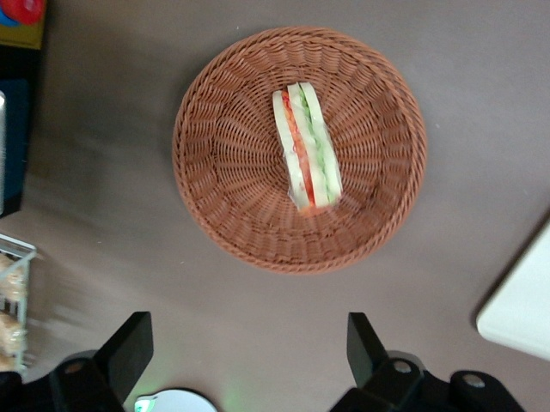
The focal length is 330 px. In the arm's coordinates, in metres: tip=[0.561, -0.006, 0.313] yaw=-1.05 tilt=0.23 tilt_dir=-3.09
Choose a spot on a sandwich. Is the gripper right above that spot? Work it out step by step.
Sandwich: pixel (307, 148)
Spot straight below the gripper: (290, 166)
Error right in the picture ≈ 0.022 m
Error up in the picture ≈ 0.043 m
Picture right, in the arm's axes = (cos(yaw), sin(yaw)) = (cos(-1.05), sin(-1.05)) = (0.498, -0.867)
Picture up, in the arm's axes = (-sin(yaw), cos(yaw)) = (0.867, 0.498)
Move = error right * picture right + error up * picture up = 0.022 * (0.498, -0.867) + 0.043 * (0.867, 0.498) = (0.048, 0.002) m
New position = tip + move = (0.561, -0.006) + (0.048, 0.002) = (0.609, -0.004) m
Distance to move = sqrt(0.048^2 + 0.002^2) = 0.048 m
Lined up (within 0.02 m)? 0.048 >= 0.02, so no
